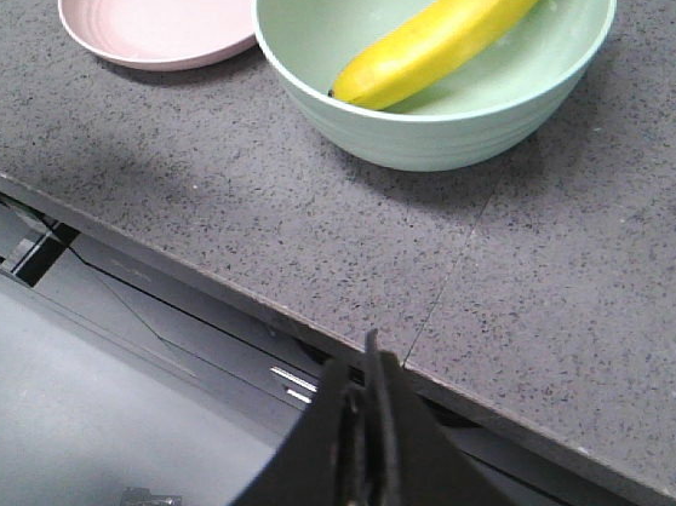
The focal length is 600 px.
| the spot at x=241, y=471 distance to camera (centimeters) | 120.0 |
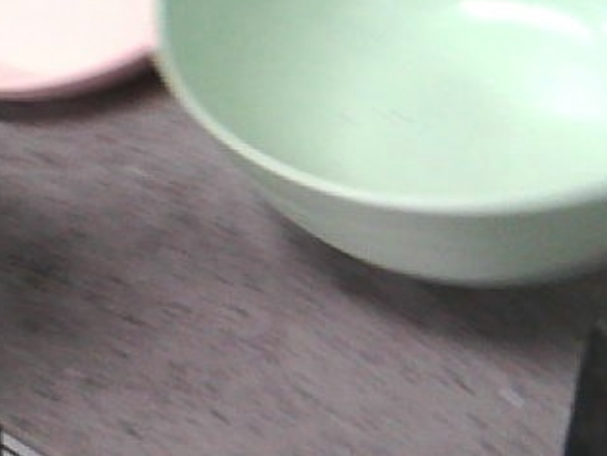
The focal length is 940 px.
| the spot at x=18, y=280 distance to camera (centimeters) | 36.2 |
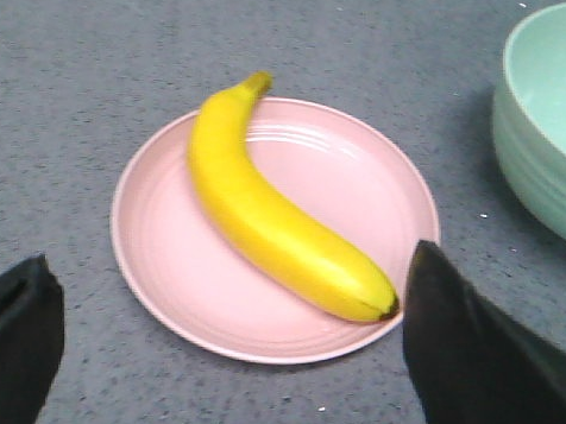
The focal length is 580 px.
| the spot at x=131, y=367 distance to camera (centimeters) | 31.3 |
